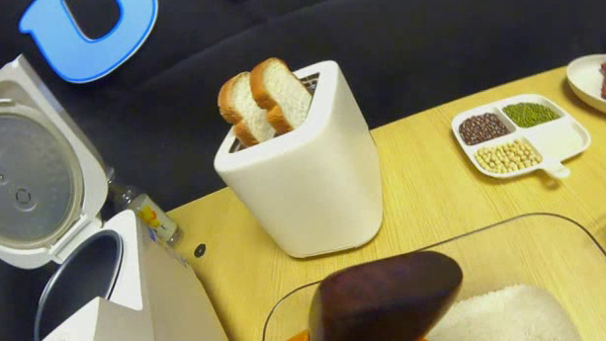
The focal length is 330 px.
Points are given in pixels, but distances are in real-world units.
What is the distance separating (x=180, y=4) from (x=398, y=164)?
1.568 ft

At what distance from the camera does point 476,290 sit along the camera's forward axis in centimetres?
22.0

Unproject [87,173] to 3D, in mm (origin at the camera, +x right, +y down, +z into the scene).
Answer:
(-252, 0, 307)

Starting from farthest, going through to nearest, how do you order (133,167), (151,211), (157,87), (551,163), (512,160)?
(133,167) > (157,87) > (151,211) > (512,160) > (551,163)

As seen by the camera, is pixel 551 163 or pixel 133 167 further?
pixel 133 167

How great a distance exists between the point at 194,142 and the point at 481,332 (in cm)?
58.4

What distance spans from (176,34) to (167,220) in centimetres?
36.7

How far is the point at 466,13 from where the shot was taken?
1.574 ft

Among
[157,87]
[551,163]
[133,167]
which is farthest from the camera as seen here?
[133,167]

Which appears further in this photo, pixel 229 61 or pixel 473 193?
pixel 229 61

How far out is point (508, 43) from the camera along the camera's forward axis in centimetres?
51.1

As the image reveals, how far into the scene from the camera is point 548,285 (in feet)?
0.61

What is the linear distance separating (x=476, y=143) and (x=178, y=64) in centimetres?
50.9

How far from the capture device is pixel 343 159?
275 millimetres

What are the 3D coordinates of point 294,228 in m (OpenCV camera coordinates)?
(-0.010, 0.067, 0.317)

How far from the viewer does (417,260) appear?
6.8 centimetres

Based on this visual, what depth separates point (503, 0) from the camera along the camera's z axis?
1.493 feet

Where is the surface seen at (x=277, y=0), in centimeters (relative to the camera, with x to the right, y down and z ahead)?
(-5.5, -32.8, 47.1)

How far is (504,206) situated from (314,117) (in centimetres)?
21.4

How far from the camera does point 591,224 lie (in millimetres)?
198

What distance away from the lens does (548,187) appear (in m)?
0.26

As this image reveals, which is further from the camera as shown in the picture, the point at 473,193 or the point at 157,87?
the point at 157,87

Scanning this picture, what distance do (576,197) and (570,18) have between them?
60.0 centimetres
